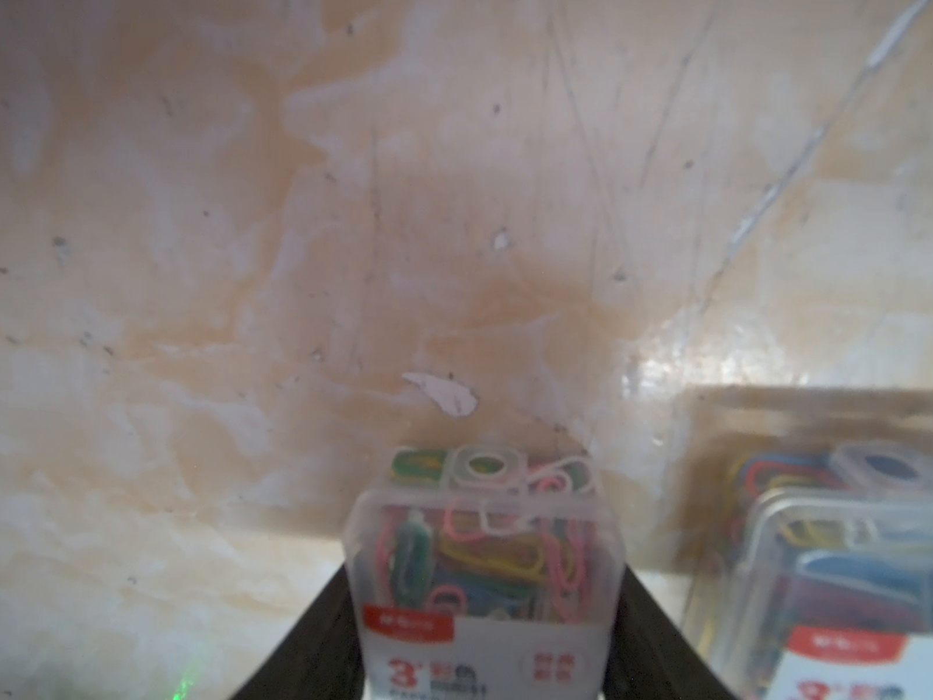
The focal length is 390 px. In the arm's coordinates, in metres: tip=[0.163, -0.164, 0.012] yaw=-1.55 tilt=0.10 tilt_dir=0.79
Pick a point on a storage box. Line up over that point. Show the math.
Storage box: pixel (869, 550)
Going straight down, the gripper lands at: (480, 568)
Offset right in the image ≈ 0.069 m
Offset up in the image ≈ 0.026 m
Image right, in the arm's axes = (cos(yaw), sin(yaw)) = (cos(-1.55), sin(-1.55)) = (0.021, -1.000)
Image up, in the arm's axes = (-sin(yaw), cos(yaw)) = (1.000, 0.021)
Move = offset right × image right + offset up × image up = 0.069 × (0.021, -1.000) + 0.026 × (1.000, 0.021) = (0.027, -0.068) m
Goal = tip + move = (0.163, -0.164) + (0.027, -0.068) = (0.190, -0.232) m
Length of the move = √(0.027² + (-0.068)²) = 0.073 m
Lined up before the move (within 0.02 m)? 0.073 ≥ 0.02, so no
